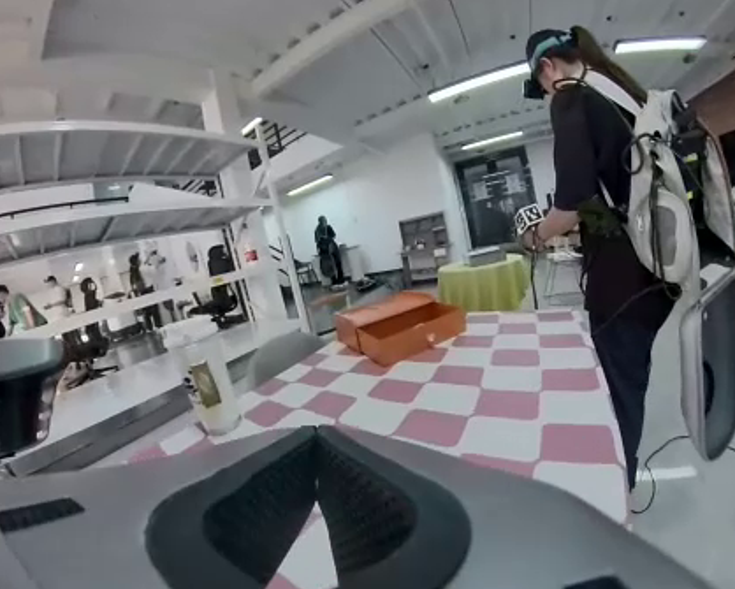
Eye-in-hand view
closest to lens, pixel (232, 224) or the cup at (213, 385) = cup at (213, 385)
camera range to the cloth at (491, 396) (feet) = 1.2
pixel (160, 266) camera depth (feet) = 15.0
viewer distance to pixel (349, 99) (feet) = 10.3
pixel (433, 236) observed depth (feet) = 16.7
